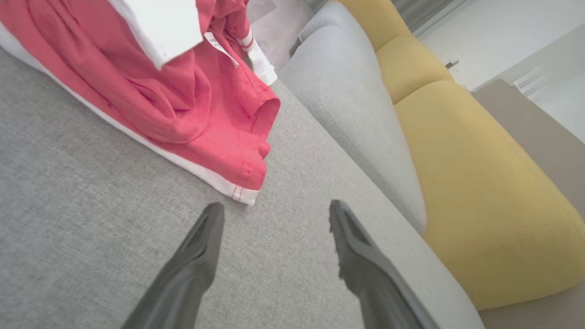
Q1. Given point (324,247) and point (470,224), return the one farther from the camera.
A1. Point (470,224).

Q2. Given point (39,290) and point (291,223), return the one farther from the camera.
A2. Point (291,223).

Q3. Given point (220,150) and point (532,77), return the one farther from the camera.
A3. Point (532,77).

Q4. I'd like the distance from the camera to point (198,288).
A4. 7.2 cm.

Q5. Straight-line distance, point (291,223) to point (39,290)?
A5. 16.9 cm.

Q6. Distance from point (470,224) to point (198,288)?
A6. 91.7 cm.

